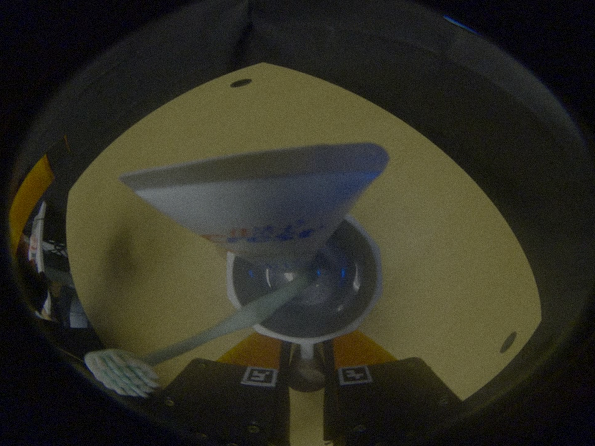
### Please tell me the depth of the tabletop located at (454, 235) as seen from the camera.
Roughly 19.6 centimeters.

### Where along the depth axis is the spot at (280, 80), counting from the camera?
35.4 centimeters.

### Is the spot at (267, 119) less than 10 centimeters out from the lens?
No.

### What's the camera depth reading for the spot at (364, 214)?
21.1 centimeters, roughly.

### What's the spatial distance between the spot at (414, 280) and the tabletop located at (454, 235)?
Roughly 9.5 centimeters.

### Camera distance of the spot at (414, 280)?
Around 17.8 centimeters.

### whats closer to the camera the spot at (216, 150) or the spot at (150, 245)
The spot at (150, 245) is the nearer one.

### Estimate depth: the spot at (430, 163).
Approximately 24.4 centimeters.

